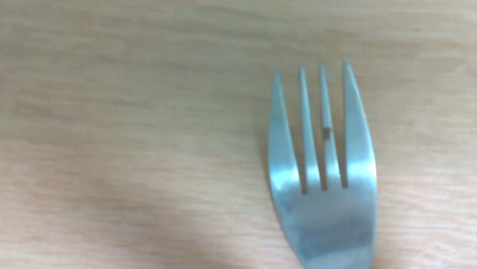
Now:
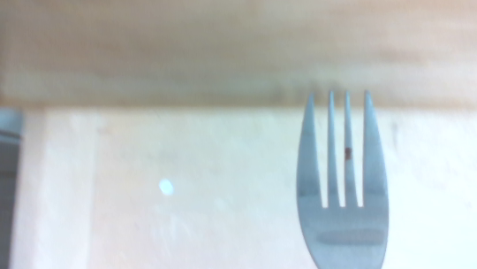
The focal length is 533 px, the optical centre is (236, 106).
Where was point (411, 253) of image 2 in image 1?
out of view
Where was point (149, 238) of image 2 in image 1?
out of view
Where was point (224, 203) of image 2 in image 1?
out of view
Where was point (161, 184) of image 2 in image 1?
out of view
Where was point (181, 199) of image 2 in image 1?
out of view
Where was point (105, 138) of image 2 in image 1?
out of view
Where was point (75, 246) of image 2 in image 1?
out of view
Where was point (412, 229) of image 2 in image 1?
out of view
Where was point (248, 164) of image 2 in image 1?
out of view
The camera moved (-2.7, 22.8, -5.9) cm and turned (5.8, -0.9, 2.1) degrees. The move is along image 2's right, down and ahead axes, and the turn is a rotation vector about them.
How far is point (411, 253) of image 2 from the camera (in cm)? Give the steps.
Match in image 1: out of view, so can't triangulate
Estimated depth: about 35.5 cm
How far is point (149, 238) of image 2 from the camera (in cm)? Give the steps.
Match in image 1: out of view, so can't triangulate
Estimated depth: about 36.1 cm
